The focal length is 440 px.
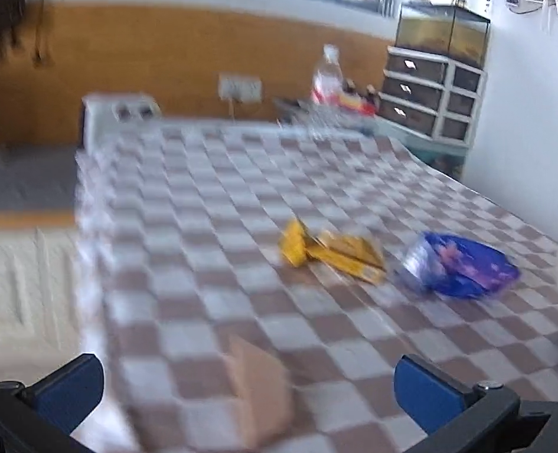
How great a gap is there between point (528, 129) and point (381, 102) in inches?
22.47

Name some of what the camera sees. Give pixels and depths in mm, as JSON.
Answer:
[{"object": "blue wrapper", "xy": [457, 265], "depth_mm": 397}]

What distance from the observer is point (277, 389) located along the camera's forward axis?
25.3 centimetres

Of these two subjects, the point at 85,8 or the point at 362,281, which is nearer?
the point at 362,281

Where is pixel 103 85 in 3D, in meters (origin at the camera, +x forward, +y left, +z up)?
(1.442, 0.622, 0.516)

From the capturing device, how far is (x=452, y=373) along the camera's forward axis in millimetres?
296

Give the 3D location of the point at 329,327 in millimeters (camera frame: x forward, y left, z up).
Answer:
(331, -39, -77)

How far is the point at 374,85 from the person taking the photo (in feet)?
6.084

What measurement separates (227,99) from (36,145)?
0.741 metres

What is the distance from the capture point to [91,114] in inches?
43.69

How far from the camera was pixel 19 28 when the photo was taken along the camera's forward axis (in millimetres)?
1227

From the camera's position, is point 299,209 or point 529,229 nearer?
point 299,209

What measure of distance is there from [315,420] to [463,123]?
4.684 feet

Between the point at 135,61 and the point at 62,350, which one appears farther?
the point at 135,61

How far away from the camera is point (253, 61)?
1.626 meters

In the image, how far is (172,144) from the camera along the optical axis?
75.1 centimetres

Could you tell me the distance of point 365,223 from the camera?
556mm

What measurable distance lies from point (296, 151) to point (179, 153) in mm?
237
